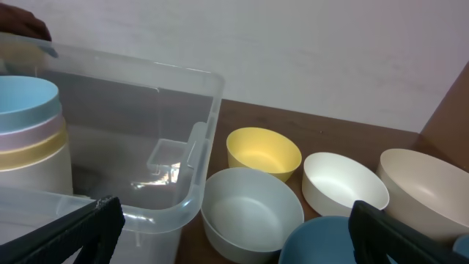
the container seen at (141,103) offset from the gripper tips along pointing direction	27.4 centimetres
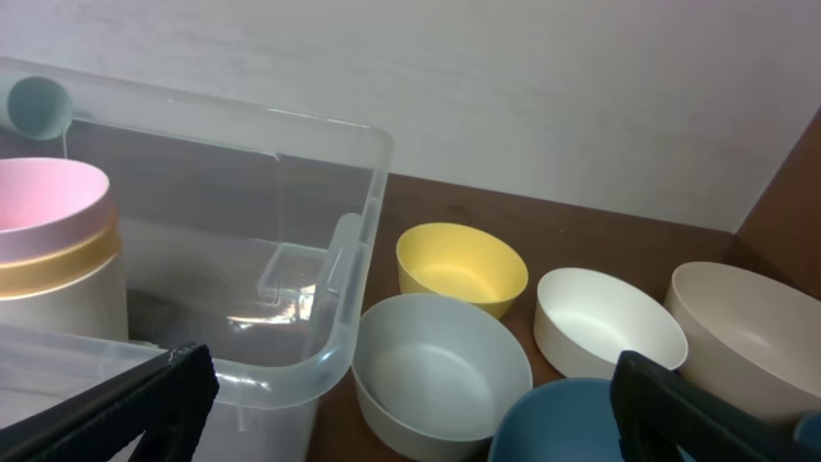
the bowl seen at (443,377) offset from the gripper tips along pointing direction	15.9 centimetres
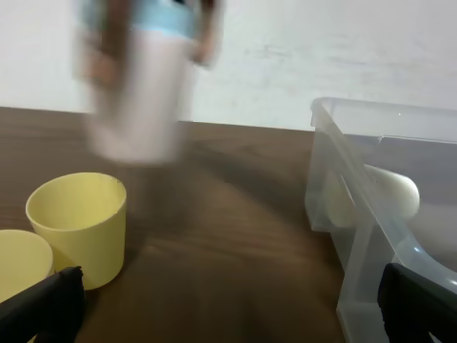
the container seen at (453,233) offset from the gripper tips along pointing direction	23.3 centimetres
